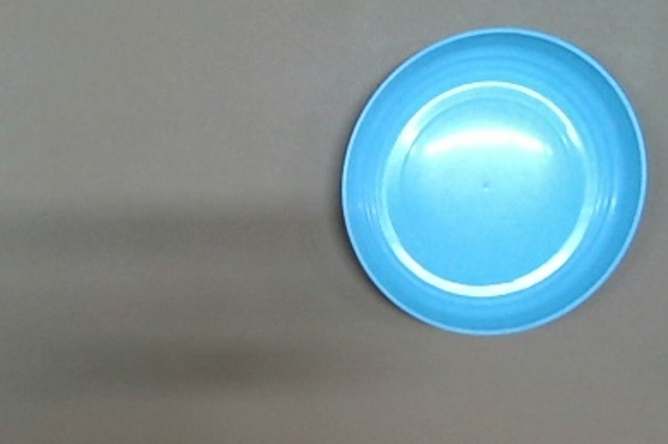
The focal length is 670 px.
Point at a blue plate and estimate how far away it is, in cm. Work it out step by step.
Position in the image: (497, 165)
Edge pixels: (493, 30), (493, 333)
Size in pixels = 333 − 30 = 303 px
True size ≈ 19.6 cm
Depth = focal length × true size ÷ size in pixels = 670 × 19.6 ÷ 303 = 43.3 cm
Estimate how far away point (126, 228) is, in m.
0.47
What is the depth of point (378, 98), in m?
0.42
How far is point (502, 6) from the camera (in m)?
0.43
